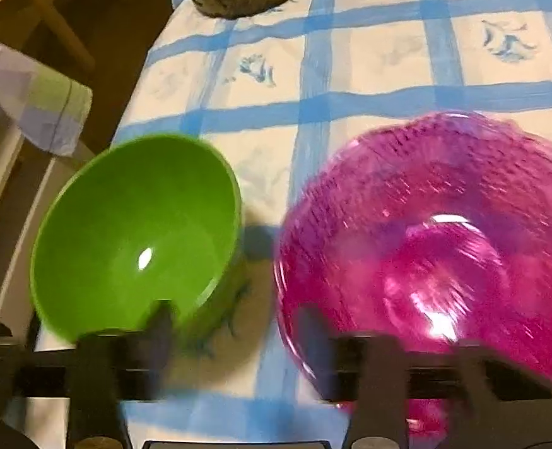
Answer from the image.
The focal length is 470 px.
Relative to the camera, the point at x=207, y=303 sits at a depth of 24 centimetres.
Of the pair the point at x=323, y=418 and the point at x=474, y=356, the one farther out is the point at x=323, y=418.
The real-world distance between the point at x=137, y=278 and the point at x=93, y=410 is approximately 27 centimetres.
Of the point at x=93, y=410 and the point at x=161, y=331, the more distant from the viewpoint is the point at x=161, y=331.
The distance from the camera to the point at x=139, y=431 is 28 centimetres.
